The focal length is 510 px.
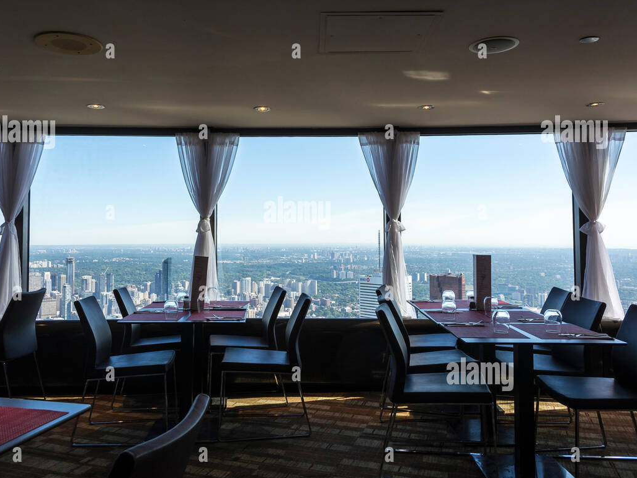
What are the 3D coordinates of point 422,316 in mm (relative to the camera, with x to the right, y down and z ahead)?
(1080, 816, 5421)

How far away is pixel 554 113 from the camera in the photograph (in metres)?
4.97

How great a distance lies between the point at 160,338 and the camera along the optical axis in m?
4.91

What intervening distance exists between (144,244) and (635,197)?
5261 millimetres

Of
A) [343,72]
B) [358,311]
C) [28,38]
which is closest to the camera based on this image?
[28,38]

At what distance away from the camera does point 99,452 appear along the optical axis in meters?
3.51

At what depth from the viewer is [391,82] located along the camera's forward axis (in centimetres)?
391

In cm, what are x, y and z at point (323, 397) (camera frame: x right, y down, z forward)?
(5, 153, 497)

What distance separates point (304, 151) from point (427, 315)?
96.8 inches

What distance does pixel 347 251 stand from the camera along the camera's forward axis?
5.67 meters

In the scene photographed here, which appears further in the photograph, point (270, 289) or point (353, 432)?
point (270, 289)

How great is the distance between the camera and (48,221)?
5422 millimetres

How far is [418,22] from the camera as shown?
2.84m

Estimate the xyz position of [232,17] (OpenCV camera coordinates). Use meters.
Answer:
(-0.46, -1.20, 2.77)

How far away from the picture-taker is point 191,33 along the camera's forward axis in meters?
2.95

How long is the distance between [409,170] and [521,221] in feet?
4.45

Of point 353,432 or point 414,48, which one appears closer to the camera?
point 414,48

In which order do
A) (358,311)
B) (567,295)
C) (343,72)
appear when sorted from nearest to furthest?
(343,72) < (567,295) < (358,311)

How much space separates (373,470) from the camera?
3.24 metres

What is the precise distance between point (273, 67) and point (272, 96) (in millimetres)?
689

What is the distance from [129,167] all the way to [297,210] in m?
1.88

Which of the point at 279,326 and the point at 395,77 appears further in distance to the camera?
the point at 279,326

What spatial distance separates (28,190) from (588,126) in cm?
587
